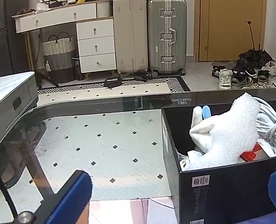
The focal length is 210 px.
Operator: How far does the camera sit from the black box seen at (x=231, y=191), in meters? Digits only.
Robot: 0.14
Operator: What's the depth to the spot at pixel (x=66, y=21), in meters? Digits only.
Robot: 1.70
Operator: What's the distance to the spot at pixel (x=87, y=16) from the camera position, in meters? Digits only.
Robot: 1.70
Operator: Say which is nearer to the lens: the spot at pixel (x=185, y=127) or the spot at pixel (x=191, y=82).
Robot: spot at pixel (x=185, y=127)
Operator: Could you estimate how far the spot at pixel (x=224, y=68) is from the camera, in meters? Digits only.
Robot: 1.76
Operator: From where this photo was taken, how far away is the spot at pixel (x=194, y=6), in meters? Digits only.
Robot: 2.08
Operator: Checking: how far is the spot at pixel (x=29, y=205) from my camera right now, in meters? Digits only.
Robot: 0.21
